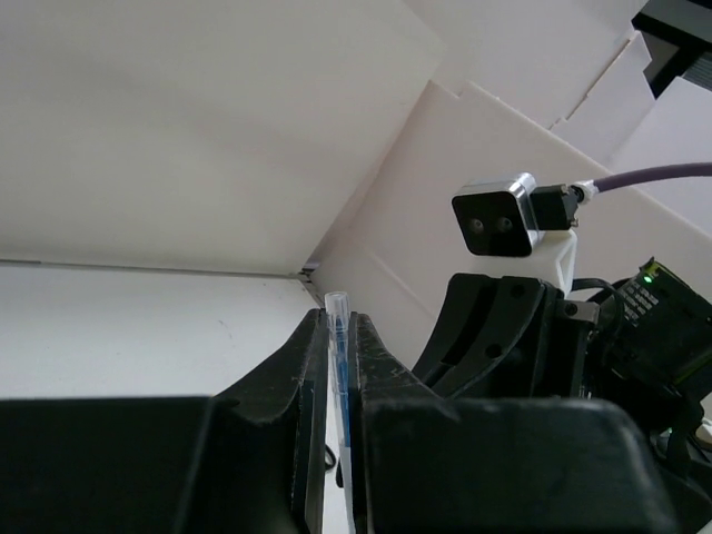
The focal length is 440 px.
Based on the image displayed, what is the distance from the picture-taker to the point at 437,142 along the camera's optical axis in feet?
2.816

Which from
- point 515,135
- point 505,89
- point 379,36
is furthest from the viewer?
point 505,89

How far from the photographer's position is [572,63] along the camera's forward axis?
42.60 inches

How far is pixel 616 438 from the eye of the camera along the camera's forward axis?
0.033 m

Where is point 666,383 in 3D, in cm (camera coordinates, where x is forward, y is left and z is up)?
(23.1, -16.5, -5.9)

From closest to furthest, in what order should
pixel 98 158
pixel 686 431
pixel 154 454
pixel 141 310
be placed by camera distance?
pixel 154 454 → pixel 686 431 → pixel 98 158 → pixel 141 310

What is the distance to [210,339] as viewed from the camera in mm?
669

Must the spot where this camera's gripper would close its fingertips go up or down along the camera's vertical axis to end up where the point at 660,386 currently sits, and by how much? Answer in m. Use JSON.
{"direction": "down", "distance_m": 0.045}

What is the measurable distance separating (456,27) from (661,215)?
0.473 m

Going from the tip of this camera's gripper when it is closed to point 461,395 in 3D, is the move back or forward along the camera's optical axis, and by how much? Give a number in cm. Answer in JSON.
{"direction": "forward", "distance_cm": 2.5}

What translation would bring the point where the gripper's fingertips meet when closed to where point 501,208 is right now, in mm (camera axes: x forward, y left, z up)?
(77, -80, 50)

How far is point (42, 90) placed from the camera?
1.568 ft

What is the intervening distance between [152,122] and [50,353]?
0.312 meters

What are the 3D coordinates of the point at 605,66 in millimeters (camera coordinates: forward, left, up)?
(1191, -682, 573)

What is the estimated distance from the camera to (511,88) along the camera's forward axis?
3.283 ft

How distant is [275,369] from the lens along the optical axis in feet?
0.305

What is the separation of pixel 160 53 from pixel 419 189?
20.79 inches

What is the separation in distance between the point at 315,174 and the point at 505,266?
62.3 centimetres

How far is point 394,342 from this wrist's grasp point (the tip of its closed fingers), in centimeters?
78.5

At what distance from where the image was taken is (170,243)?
28.41 inches

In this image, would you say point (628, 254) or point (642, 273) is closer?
point (642, 273)

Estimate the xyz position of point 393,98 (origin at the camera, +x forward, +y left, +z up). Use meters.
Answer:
(0.794, -0.062, 0.320)

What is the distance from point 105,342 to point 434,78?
0.719 meters

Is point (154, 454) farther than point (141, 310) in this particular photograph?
No

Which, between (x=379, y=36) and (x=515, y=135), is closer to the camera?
(x=379, y=36)

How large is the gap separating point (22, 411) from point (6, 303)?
626 mm

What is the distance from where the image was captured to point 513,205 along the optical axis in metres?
0.222
